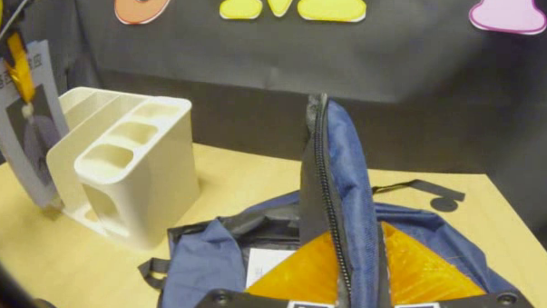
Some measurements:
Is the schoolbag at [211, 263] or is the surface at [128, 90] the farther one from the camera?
The surface at [128, 90], by depth.
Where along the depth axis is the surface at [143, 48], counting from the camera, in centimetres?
About 75.6 cm.
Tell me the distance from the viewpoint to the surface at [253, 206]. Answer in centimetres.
It's 50.3 cm away.
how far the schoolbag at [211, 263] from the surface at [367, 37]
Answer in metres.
That's roughly 0.509 m.
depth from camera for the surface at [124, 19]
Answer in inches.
Approximately 30.3 in.
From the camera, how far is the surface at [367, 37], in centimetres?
About 50.7 cm from the camera.
